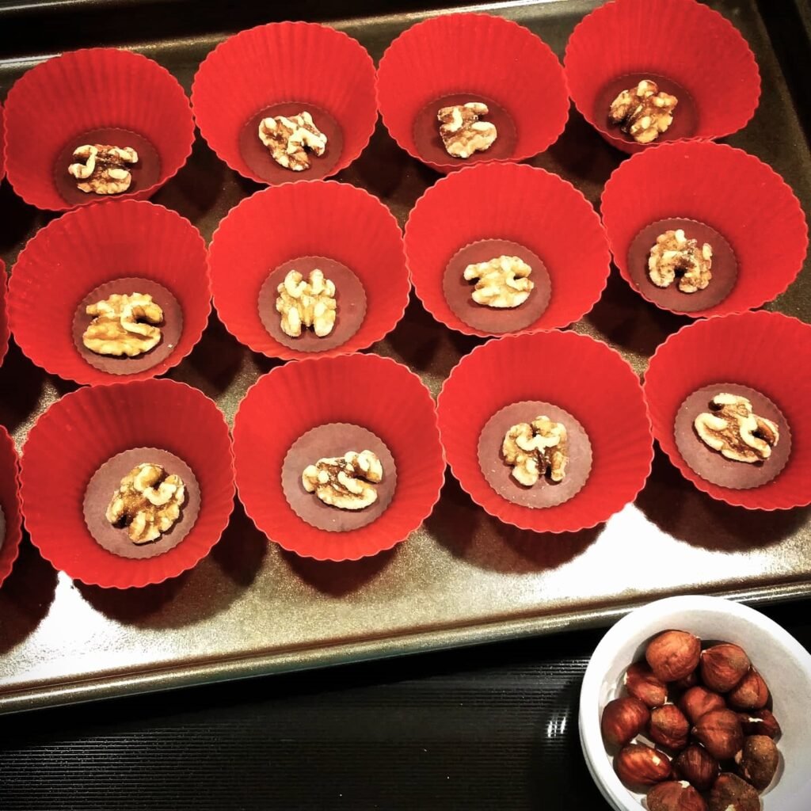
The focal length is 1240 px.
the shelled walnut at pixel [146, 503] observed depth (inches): 17.5
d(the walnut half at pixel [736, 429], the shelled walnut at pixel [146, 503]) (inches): 8.6
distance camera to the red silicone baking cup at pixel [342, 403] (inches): 18.1
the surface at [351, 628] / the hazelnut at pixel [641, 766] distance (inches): 4.3
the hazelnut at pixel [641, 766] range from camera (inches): 15.9
